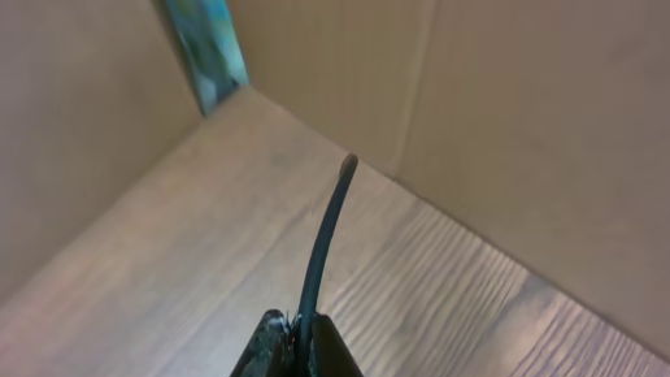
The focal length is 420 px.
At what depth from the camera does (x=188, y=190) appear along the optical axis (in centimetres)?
45.2

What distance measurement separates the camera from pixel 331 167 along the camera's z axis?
0.46 m

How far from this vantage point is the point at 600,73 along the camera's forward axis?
0.21 meters

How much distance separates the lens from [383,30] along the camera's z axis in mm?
289

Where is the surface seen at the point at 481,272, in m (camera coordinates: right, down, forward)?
(0.136, 0.078, 0.406)

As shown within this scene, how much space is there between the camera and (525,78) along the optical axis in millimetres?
246

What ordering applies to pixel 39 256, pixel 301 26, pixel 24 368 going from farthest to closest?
1. pixel 39 256
2. pixel 24 368
3. pixel 301 26

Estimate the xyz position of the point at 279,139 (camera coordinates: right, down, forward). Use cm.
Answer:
(-6.4, -5.6, 47.8)

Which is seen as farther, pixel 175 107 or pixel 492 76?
pixel 175 107

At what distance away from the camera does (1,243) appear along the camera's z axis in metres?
0.36

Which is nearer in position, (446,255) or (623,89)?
(623,89)

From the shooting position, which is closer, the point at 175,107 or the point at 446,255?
the point at 446,255

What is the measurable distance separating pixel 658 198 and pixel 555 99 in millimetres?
82

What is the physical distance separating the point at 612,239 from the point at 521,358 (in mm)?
135

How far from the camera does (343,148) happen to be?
0.47 meters

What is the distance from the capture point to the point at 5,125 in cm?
30.4

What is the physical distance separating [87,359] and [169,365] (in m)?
0.08

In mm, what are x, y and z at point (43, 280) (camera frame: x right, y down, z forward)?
(-297, 93, 409)

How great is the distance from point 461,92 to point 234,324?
0.28 metres

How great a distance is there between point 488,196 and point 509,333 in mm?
125

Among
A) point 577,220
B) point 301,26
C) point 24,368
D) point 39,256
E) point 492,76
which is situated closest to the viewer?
point 492,76

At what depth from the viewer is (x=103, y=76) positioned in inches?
13.73

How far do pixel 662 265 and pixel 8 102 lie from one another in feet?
1.55
